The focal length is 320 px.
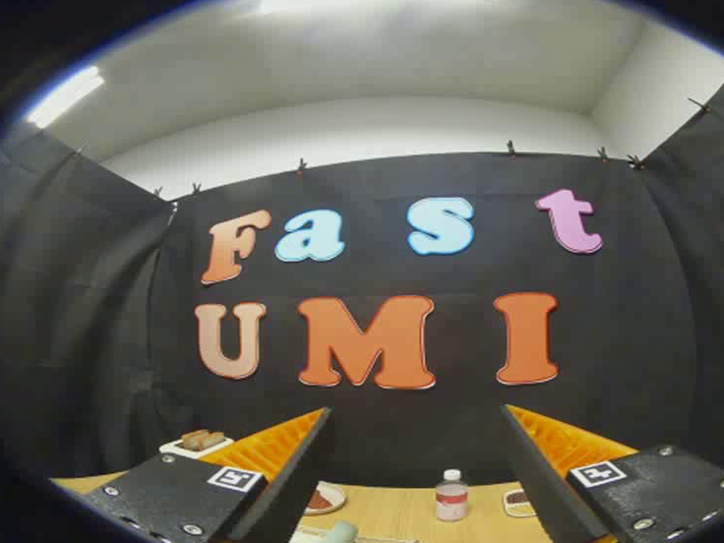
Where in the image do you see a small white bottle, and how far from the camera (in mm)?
[451,495], 454 mm

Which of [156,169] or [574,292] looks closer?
[574,292]

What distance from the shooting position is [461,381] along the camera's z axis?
693mm

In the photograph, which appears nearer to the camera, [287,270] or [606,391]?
[606,391]

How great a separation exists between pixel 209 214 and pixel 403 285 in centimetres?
79.9

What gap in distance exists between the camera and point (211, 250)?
103.4 centimetres

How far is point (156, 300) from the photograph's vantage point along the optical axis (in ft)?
3.241

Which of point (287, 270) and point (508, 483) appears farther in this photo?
point (287, 270)

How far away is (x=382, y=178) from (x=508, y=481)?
105.4cm

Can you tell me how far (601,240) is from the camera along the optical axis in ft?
2.462

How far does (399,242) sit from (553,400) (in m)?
0.625

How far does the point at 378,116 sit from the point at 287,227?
1005 mm

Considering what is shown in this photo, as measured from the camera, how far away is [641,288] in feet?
2.182

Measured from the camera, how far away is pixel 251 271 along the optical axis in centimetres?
95.4

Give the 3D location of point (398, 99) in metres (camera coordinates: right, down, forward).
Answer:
(0.167, -1.130, 1.588)

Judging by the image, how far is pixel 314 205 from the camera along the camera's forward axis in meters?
0.998

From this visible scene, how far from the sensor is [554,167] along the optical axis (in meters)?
0.870

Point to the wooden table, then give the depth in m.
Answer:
(397, 514), 0.511 m

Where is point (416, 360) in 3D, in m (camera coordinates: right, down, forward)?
(0.128, 0.244, 0.736)
